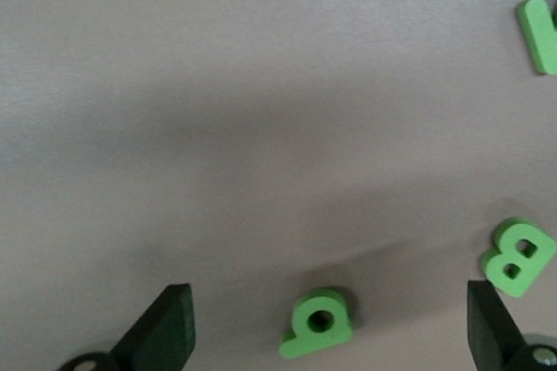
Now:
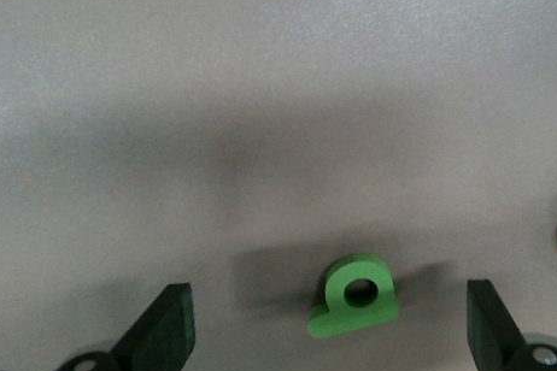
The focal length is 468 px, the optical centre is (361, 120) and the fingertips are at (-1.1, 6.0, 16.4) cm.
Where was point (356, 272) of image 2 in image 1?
[317, 305]
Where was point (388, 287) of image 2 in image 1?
[343, 317]
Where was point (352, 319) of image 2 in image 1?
[315, 342]
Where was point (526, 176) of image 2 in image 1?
[452, 217]
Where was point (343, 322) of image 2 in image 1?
[307, 344]
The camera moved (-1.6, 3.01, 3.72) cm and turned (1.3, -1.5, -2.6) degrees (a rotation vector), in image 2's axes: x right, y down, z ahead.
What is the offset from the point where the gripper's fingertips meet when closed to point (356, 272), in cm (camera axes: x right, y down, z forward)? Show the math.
Same point in image 1: (317, 305)
Lens distortion: small
With the camera's turn undone = (317, 305) rotated by (-1.3, 1.5, 2.6) degrees = (320, 315)
Disparity in y = 315 - 272 = 43 px
Pixels from centre = 315 - 120 = 195 px
Depth = (focal length * move down - pixels from centre * move ahead) / disparity = (468 * 3.01 - 195 * 3.72) / 43 = (1408.68 - 725.4) / 43 = 683.28 / 43 = 15.9 cm
Right of the camera = (x - centre x) * depth / focal length = (356 - 361) * 15.9 / 468 = -0.2 cm
Down from the camera = (y - centre y) * depth / focal length = (272 - 120) * 15.9 / 468 = 5.2 cm
From the fingertips = (right, down, depth) - fingertips = (-0.2, 5.2, 15.9) - (-1.1, 6.0, 16.4) = (0.9, -0.8, -0.5) cm
Would the fingertips close on that exact spot? yes
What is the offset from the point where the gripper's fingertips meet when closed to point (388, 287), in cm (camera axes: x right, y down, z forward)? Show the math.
Same point in image 1: (343, 317)
Lens distortion: small
With the camera's turn undone = (343, 317) rotated by (-1.3, 1.5, 2.6) degrees = (346, 329)
Disparity in x = 346 - 388 = -42 px
Pixels from centre = 346 - 361 = -15 px
Depth = (focal length * move right - pixels from centre * move ahead) / disparity = (468 * (-1.6) - (-15) * 3.72) / (-42) = (-748.8 - (-55.8)) / (-42) = -693 / (-42) = 16.5 cm
Right of the camera = (x - centre x) * depth / focal length = (388 - 361) * 16.5 / 468 = 1.0 cm
Down from the camera = (y - centre y) * depth / focal length = (287 - 120) * 16.5 / 468 = 5.9 cm
From the fingertips = (right, down, depth) - fingertips = (1.0, 5.9, 16.5) - (-1.1, 6.0, 16.4) = (2.1, -0.1, 0.1) cm
Would the fingertips close on that exact spot? maybe
